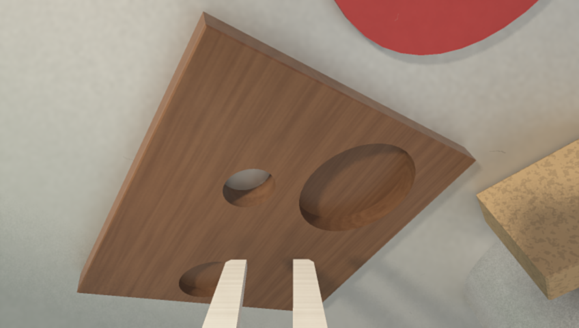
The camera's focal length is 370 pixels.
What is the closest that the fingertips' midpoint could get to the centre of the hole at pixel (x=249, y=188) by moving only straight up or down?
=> 18 millimeters
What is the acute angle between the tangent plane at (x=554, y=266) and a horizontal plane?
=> 90°
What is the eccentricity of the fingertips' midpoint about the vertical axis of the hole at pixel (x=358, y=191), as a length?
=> 41 millimeters
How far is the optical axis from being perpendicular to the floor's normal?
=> 46°
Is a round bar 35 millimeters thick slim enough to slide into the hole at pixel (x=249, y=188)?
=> no
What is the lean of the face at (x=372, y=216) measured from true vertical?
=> 0°
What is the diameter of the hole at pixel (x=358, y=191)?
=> 50 millimeters
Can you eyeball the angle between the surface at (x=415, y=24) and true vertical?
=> 90°
